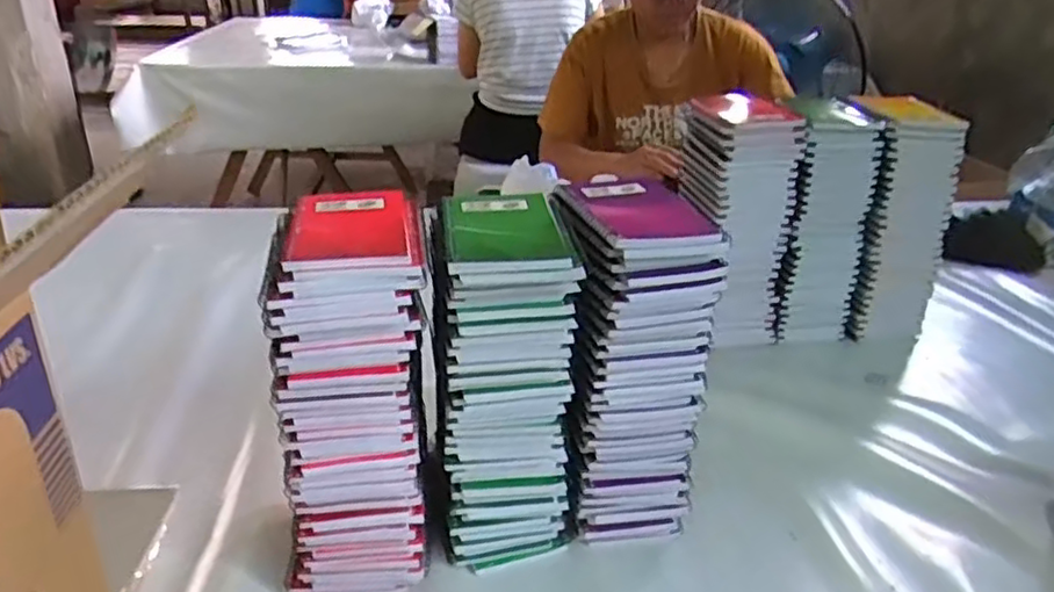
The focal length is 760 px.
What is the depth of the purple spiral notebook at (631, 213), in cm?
57.3
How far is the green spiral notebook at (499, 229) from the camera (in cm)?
54.3
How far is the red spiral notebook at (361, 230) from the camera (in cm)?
53.3
